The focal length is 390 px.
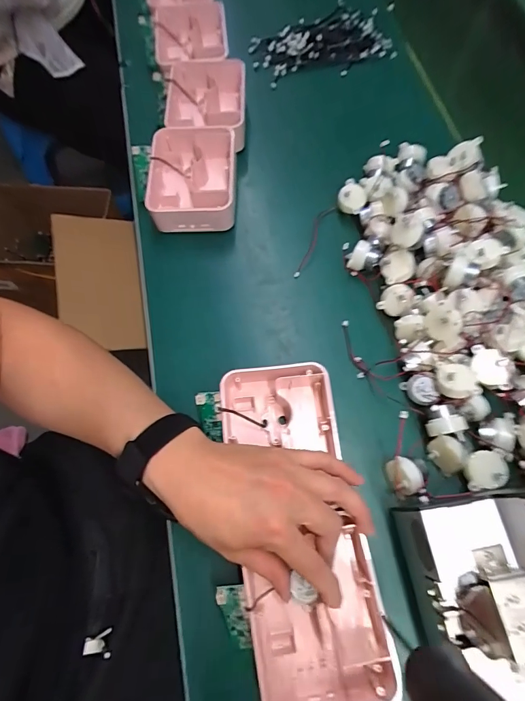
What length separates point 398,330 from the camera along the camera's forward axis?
395 millimetres

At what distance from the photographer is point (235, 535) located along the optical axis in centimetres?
26.4

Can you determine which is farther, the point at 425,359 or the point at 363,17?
the point at 363,17

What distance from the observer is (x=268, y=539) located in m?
0.260

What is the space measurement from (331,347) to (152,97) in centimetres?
43.9

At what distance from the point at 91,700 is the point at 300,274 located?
1.495 feet

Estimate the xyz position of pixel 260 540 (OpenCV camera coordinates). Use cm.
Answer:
(-0.2, 12.7, 26.1)

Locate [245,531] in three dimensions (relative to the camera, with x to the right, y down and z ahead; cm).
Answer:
(-1.1, 12.2, 26.2)

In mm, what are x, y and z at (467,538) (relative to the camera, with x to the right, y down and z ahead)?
(143, 131, 271)

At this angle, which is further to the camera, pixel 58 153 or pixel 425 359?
pixel 58 153

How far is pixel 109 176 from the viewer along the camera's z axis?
41.54 inches

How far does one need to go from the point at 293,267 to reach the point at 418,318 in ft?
0.487

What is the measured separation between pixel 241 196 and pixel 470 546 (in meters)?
0.450

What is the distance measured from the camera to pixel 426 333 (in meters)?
0.385

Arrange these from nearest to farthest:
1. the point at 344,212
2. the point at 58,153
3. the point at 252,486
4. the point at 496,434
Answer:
the point at 252,486, the point at 496,434, the point at 344,212, the point at 58,153

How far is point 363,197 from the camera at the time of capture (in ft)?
1.501

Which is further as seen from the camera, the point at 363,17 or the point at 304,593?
the point at 363,17

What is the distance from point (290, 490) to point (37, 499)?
0.300 meters

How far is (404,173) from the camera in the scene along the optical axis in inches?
18.57

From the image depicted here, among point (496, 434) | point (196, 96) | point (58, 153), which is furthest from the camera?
point (58, 153)

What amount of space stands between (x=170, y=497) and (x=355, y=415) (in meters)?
0.203

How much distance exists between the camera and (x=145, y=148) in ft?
1.508

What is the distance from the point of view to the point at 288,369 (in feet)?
1.193
